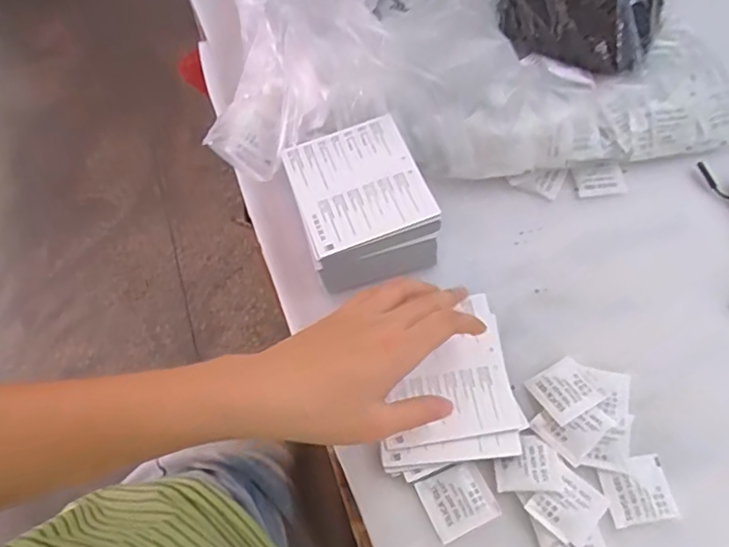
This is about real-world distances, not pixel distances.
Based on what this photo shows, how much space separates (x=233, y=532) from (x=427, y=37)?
38.0 cm

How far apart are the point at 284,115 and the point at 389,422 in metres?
0.267

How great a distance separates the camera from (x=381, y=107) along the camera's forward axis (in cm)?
46.6

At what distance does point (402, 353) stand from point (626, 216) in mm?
249

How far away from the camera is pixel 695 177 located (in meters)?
0.486

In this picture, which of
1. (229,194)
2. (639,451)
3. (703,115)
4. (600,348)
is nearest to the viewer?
(639,451)

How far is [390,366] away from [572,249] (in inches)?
8.26

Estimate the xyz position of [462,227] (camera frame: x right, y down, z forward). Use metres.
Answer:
(0.079, -0.037, 0.479)

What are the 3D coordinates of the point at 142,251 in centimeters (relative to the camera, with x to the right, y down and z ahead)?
(-51.9, -5.2, 139.6)

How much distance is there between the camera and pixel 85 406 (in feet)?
1.053

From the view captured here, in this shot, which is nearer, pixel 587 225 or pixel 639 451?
pixel 639 451

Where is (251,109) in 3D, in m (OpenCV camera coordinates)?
(-0.092, -0.135, 0.491)

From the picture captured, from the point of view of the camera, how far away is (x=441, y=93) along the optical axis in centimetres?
45.0

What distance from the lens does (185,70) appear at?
1070 mm

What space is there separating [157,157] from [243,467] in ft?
4.386

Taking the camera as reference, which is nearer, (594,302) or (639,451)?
(639,451)

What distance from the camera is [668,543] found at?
1.202 feet

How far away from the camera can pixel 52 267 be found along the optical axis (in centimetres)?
147.8

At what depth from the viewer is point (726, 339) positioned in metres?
0.426

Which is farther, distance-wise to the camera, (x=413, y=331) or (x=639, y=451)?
(x=639, y=451)

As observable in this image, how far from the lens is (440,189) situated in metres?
0.498

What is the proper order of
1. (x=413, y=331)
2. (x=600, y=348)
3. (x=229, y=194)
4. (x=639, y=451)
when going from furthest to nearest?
1. (x=229, y=194)
2. (x=600, y=348)
3. (x=639, y=451)
4. (x=413, y=331)

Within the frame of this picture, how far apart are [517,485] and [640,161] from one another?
0.283 meters
